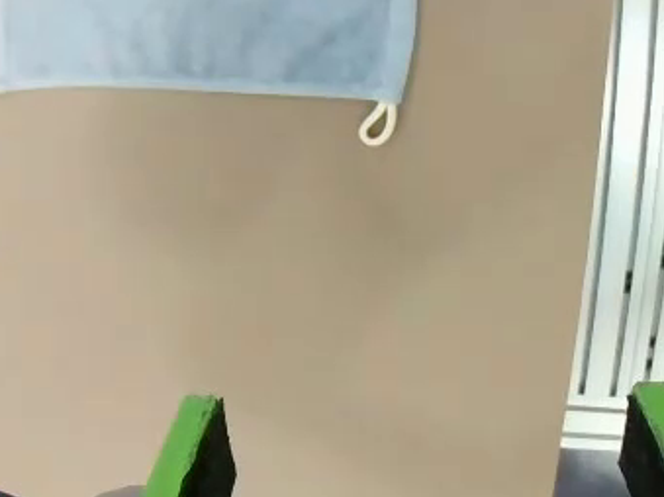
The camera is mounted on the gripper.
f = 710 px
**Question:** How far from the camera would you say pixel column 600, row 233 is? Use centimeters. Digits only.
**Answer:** 58.8

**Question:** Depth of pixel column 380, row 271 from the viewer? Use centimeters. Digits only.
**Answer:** 49.4

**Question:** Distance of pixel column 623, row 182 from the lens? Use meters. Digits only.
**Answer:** 0.569

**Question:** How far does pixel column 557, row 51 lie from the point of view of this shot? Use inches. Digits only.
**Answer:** 16.6

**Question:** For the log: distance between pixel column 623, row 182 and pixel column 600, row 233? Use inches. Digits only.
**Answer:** 2.0

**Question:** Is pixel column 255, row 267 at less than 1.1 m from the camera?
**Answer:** Yes.

